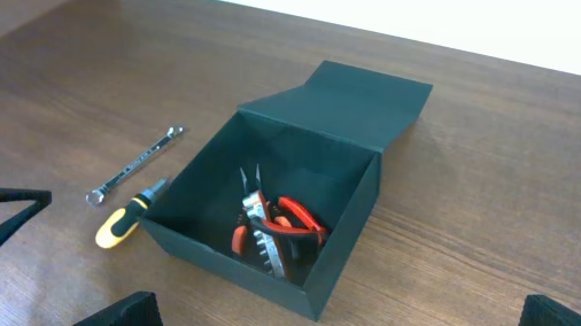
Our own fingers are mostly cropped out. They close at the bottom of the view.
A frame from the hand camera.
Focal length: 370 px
How far away is the yellow-handled screwdriver from the hand's fingertips? (in inches) Answer in JSON.
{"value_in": 17.1}
